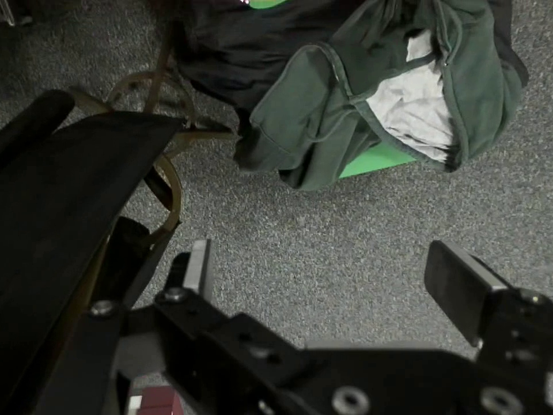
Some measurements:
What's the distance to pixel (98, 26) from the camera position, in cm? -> The camera is separated from pixel (98, 26) by 110.9 centimeters.
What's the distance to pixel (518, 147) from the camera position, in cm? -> The camera is separated from pixel (518, 147) by 149.5 centimeters.
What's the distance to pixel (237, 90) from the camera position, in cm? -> The camera is separated from pixel (237, 90) by 82.1 centimeters.
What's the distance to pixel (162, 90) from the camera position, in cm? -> The camera is separated from pixel (162, 90) by 122.7 centimeters.
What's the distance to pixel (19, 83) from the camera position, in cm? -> The camera is separated from pixel (19, 83) by 115.8 centimeters.
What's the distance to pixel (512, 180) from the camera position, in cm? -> The camera is separated from pixel (512, 180) by 156.3 centimeters.
